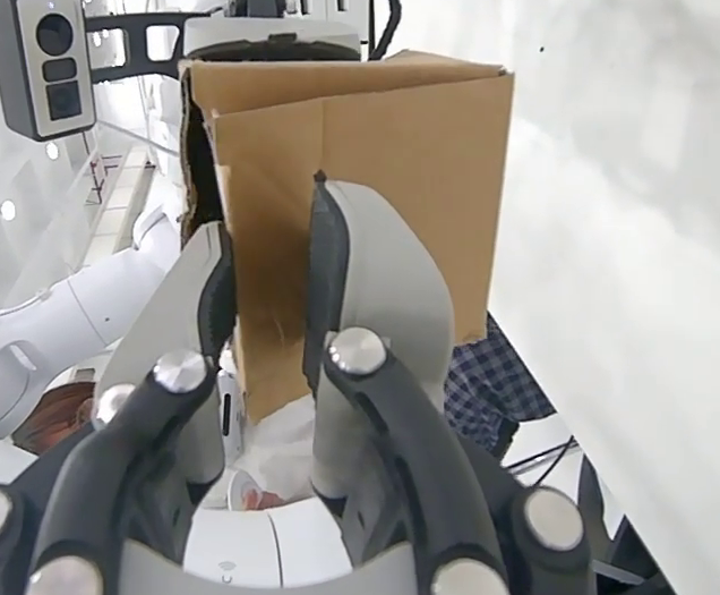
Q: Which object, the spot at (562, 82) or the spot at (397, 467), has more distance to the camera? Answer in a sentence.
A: Between the spot at (562, 82) and the spot at (397, 467), the one lying at greater depth is the spot at (562, 82).
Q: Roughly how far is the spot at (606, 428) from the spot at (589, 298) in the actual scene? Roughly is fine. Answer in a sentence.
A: The actual distance between the spot at (606, 428) and the spot at (589, 298) is close to 0.08 metres.
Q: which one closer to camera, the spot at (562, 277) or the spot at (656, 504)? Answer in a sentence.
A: Between the spot at (562, 277) and the spot at (656, 504), the one that comes first in depth is the spot at (656, 504).
